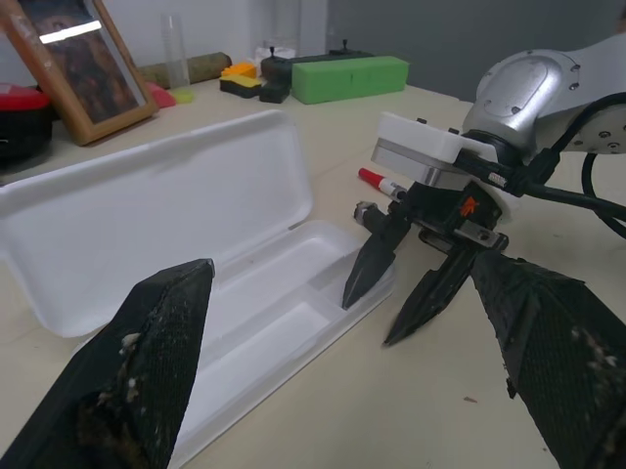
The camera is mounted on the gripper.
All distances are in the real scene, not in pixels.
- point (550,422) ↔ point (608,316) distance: 2.3 centimetres
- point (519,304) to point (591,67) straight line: 19.8 centimetres
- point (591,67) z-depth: 20.9 centimetres
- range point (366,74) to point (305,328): 52.7 centimetres
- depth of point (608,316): 6.5 centimetres
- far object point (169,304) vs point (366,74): Point (366,74)
